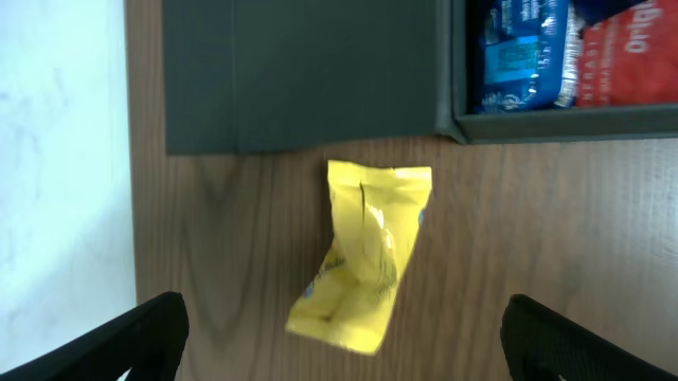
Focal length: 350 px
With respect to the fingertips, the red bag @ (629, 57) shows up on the right side of the frame.
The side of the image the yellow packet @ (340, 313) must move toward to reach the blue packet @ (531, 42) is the right.
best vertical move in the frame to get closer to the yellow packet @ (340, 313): down
